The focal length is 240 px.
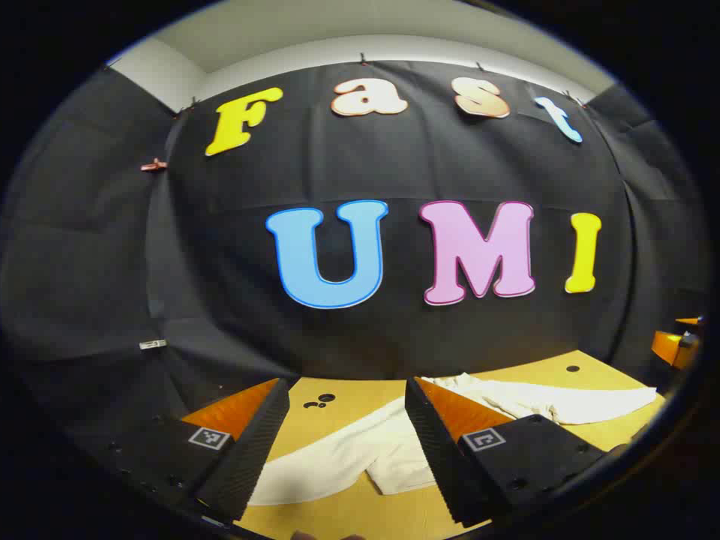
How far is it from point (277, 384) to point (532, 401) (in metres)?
0.620

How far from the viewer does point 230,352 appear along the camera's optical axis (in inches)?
27.06

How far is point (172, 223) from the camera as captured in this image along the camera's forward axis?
630 mm

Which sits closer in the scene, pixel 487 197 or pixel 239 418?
pixel 239 418

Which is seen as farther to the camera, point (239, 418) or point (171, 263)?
point (171, 263)

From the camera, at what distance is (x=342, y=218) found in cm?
61.2

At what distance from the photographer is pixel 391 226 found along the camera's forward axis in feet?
1.980

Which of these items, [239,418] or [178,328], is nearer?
[239,418]

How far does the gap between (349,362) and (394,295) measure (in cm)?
29.6

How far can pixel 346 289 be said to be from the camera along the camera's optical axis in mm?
647

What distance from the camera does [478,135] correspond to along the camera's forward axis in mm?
521

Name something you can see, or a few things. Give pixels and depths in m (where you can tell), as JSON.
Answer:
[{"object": "wooden table", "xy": [568, 360]}, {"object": "white garment", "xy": [350, 450], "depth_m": 0.372}]

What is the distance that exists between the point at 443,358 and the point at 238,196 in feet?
2.800

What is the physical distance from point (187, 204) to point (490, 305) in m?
1.048

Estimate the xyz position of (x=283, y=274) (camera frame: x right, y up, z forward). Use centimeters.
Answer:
(-21.6, -1.3, 65.8)

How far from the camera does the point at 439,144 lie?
1.786 feet

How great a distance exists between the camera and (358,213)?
0.605 metres

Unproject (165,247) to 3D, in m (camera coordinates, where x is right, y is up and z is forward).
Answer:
(-0.646, 0.094, 0.605)
